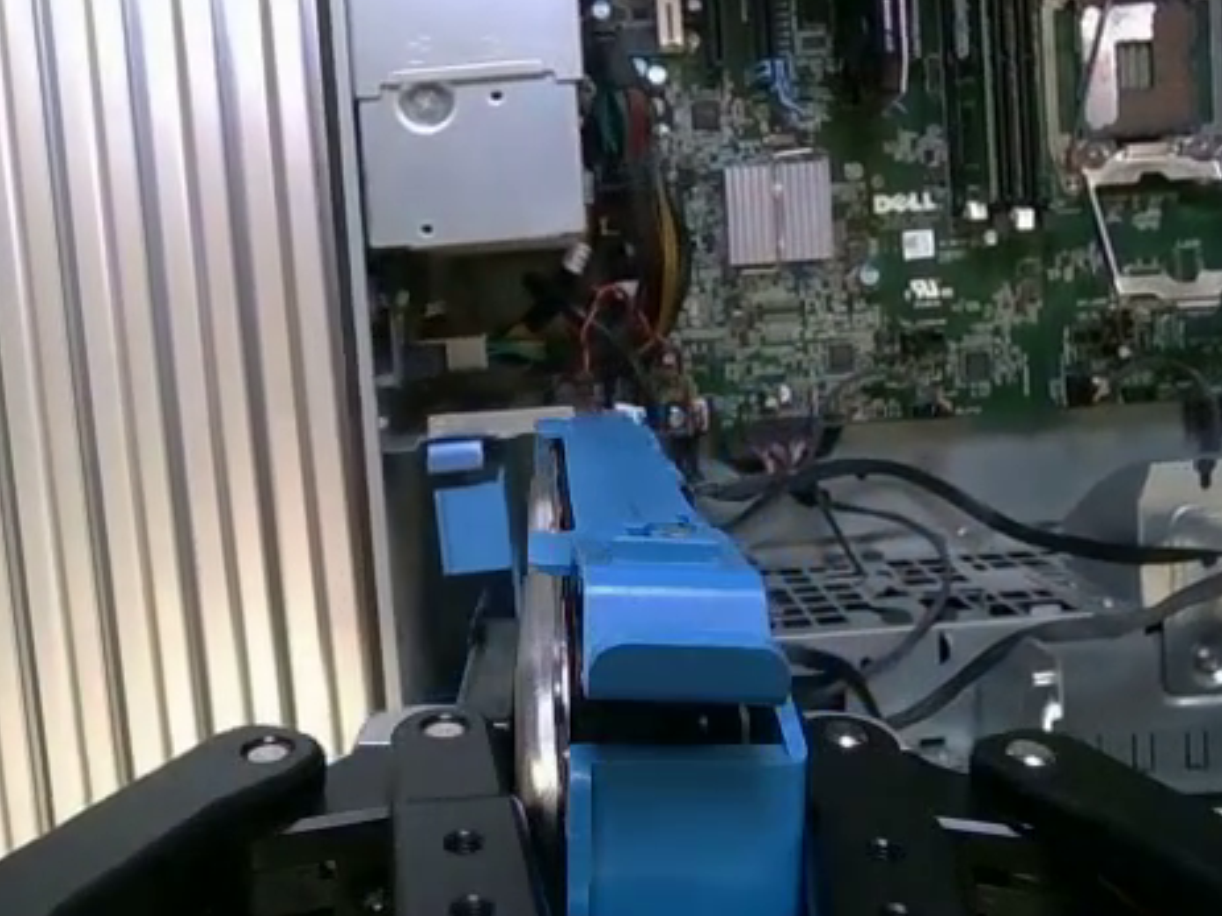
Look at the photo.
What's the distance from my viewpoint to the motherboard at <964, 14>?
17.3 in
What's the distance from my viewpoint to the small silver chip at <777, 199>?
17.4 in
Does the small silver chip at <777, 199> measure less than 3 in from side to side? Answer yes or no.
Yes
